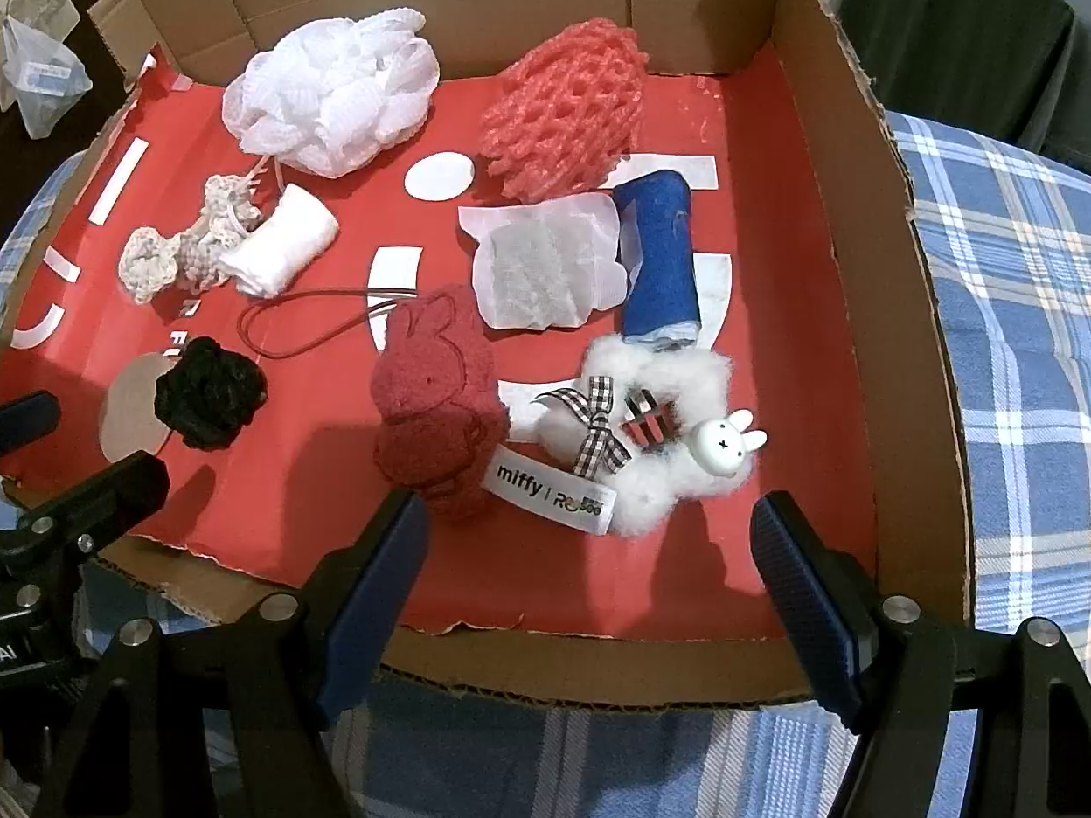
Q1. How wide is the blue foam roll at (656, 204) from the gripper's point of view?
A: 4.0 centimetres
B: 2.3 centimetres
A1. B: 2.3 centimetres

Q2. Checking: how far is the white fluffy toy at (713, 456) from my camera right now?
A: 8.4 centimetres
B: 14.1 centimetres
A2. B: 14.1 centimetres

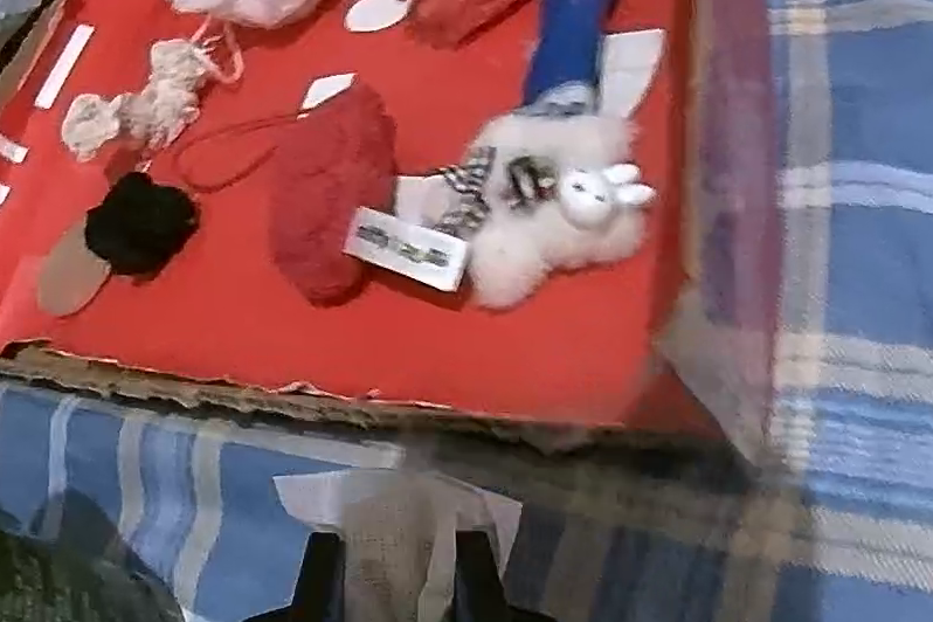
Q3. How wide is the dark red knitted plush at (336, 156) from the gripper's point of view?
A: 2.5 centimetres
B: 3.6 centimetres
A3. B: 3.6 centimetres

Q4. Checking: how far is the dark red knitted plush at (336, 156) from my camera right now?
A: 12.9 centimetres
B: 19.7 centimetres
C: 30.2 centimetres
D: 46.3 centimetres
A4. B: 19.7 centimetres

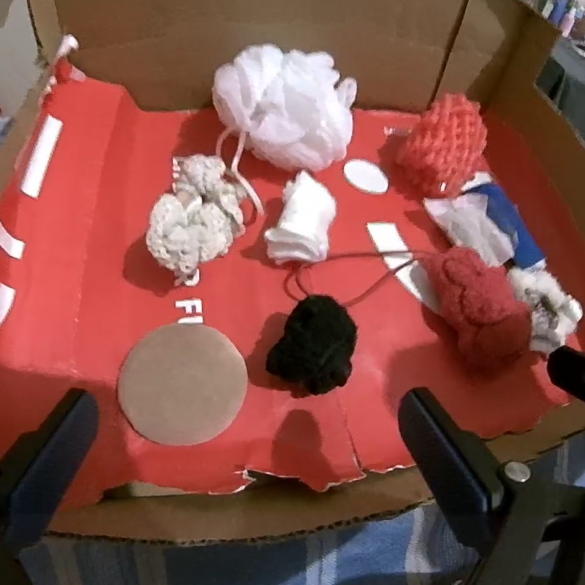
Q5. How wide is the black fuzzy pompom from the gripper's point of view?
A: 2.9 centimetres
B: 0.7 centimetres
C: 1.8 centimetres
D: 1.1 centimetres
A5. A: 2.9 centimetres

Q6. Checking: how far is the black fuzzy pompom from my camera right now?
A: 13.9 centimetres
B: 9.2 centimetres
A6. A: 13.9 centimetres

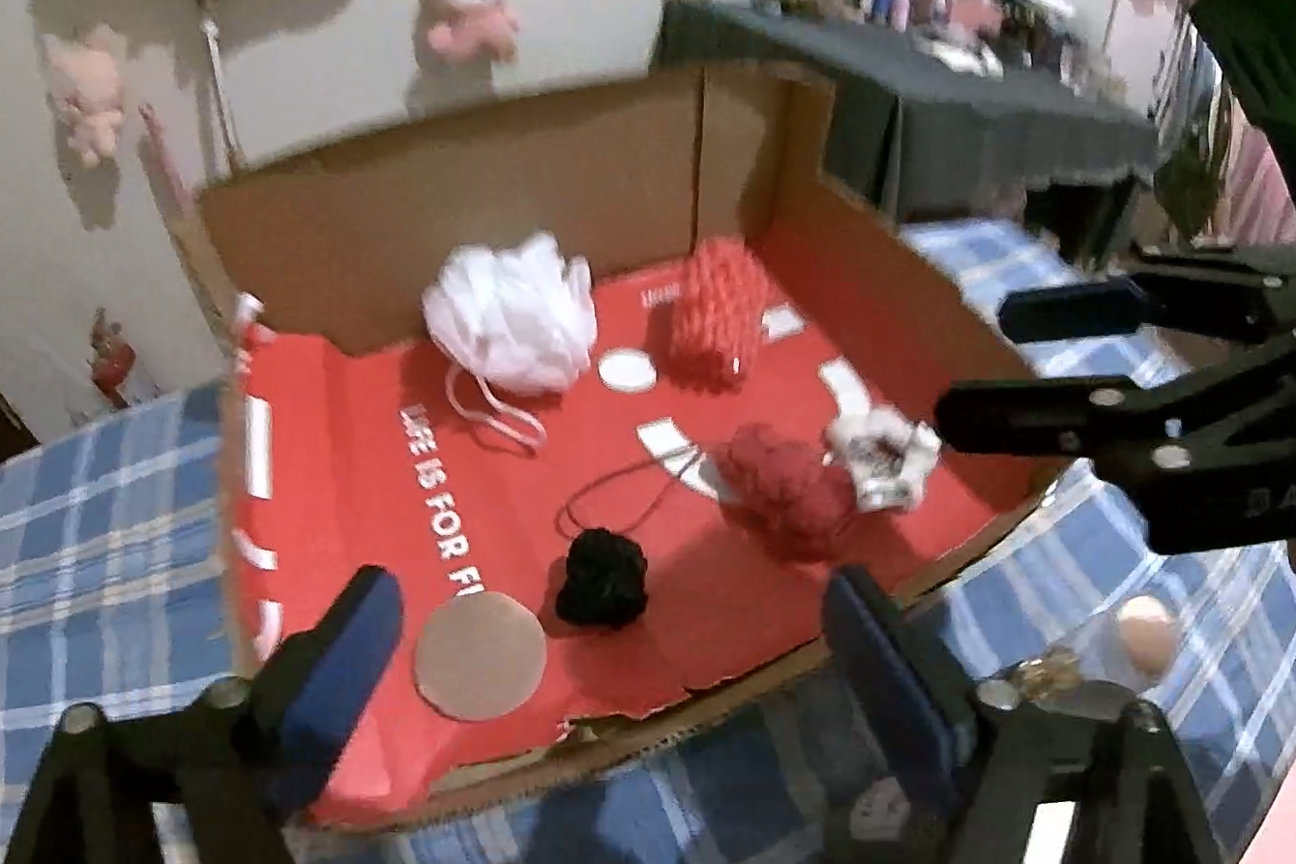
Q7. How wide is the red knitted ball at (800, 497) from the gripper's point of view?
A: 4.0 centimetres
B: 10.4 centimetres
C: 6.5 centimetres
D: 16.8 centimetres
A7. A: 4.0 centimetres

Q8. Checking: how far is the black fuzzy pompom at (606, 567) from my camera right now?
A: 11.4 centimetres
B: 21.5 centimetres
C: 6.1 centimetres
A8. B: 21.5 centimetres

